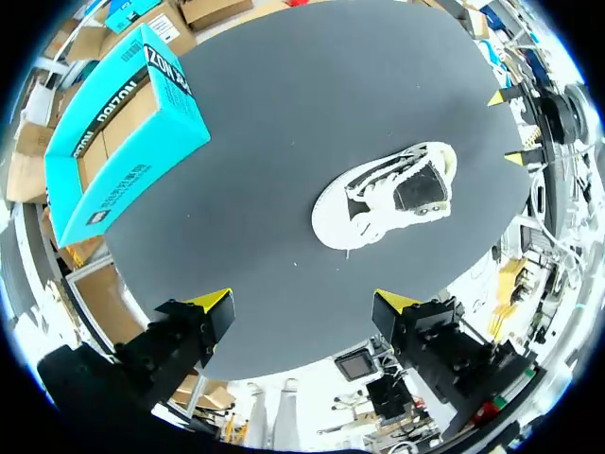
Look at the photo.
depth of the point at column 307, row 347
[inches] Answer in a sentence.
The camera is separated from the point at column 307, row 347 by 13.8 in.

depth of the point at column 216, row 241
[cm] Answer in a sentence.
The distance from the camera to the point at column 216, row 241 is 30.1 cm.

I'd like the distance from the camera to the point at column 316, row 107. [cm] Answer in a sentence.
Measured from the camera, the point at column 316, row 107 is 27.4 cm away.

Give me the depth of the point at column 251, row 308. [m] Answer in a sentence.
From the viewpoint of this photo, the point at column 251, row 308 is 0.326 m away.

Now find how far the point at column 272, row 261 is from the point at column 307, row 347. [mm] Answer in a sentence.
The point at column 307, row 347 and the point at column 272, row 261 sit about 205 mm from each other.

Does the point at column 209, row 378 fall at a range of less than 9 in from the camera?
no

